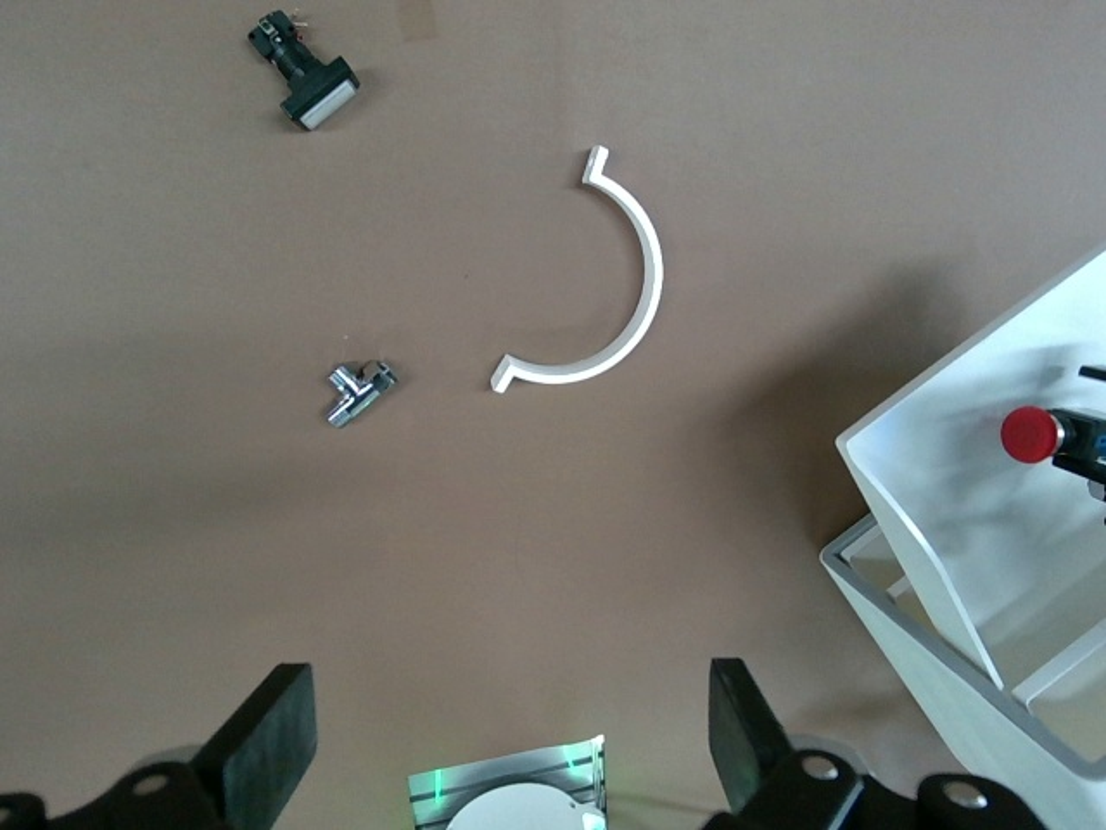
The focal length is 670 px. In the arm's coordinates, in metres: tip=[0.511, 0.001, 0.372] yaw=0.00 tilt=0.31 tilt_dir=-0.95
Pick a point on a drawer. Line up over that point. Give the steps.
Drawer: pixel (944, 502)
Where the gripper would land: (451, 342)
Offset right in the image ~ 0.335 m
Offset up in the image ~ -0.105 m
Image right, in the arm's axes = (cos(yaw), sin(yaw)) = (cos(0.00), sin(0.00)) = (1.000, 0.000)
Image up, in the arm's axes = (-sin(yaw), cos(yaw)) = (0.000, 1.000)
Move = offset right * image right + offset up * image up = 0.335 * (1.000, 0.000) + (-0.105) * (0.000, 1.000) = (0.335, -0.105) m
Target = tip + move = (0.511, 0.001) + (0.335, -0.105) = (0.846, -0.104) m
Length of the move = sqrt(0.335**2 + (-0.105)**2) = 0.351 m
Lined up already (within 0.02 m)? 0.351 >= 0.02, so no
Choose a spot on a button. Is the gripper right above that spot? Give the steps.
Button: pixel (1030, 433)
Where the gripper would land: (451, 342)
Offset right in the image ~ 0.376 m
Offset up in the image ~ -0.050 m
Image right, in the arm's axes = (cos(yaw), sin(yaw)) = (cos(0.00), sin(0.00)) = (1.000, 0.000)
Image up, in the arm's axes = (-sin(yaw), cos(yaw)) = (0.000, 1.000)
Move = offset right * image right + offset up * image up = 0.376 * (1.000, 0.000) + (-0.050) * (0.000, 1.000) = (0.376, -0.050) m
Target = tip + move = (0.511, 0.001) + (0.376, -0.050) = (0.887, -0.049) m
Length of the move = sqrt(0.376**2 + (-0.050)**2) = 0.379 m
Lined up (within 0.02 m)? 0.379 >= 0.02, so no
